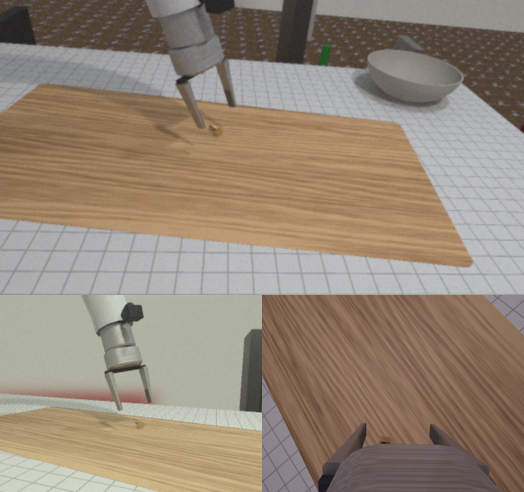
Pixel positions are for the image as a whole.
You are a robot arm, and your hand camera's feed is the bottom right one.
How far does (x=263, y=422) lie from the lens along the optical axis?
23.0 cm

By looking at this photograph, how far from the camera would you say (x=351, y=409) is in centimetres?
21.5

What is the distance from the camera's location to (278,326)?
0.832 ft

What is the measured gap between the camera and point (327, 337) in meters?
0.238

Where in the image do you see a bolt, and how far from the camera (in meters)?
(384, 439), 0.188 meters

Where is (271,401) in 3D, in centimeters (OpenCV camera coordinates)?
(-18.9, 1.2, 23.4)

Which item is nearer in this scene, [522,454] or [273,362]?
[522,454]

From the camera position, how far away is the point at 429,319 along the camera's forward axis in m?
0.220

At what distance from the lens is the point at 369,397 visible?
0.214m

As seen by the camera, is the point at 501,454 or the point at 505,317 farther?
the point at 505,317

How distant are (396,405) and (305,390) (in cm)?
14.0

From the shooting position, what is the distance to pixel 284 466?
215 millimetres

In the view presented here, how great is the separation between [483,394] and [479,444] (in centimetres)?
6.2

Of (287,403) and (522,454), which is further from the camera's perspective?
(287,403)

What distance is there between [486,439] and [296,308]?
34.5 cm

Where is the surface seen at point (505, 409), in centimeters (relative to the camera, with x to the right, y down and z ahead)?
(13.7, 1.9, 18.9)

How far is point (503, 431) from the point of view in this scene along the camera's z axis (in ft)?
0.610

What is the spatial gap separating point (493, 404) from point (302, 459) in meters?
0.266
